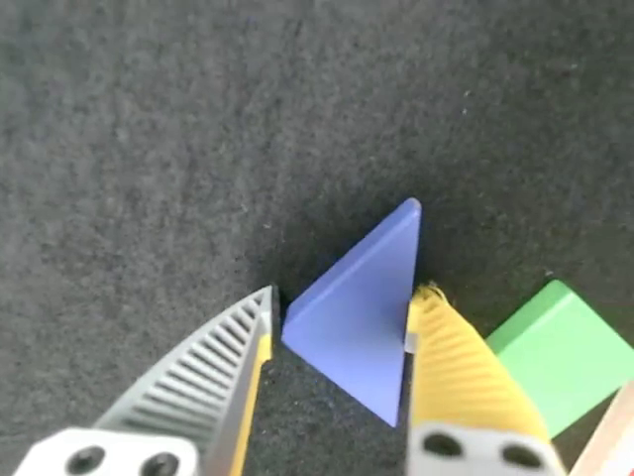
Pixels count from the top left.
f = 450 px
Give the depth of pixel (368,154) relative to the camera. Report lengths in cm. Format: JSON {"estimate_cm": 9.9}
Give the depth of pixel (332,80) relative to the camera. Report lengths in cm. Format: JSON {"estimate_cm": 9.3}
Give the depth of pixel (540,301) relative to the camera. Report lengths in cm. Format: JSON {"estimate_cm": 11.4}
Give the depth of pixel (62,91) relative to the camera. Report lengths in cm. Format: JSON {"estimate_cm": 9.3}
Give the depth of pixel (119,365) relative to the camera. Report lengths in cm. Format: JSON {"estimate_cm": 12.2}
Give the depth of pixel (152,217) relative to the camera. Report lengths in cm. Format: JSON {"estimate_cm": 10.4}
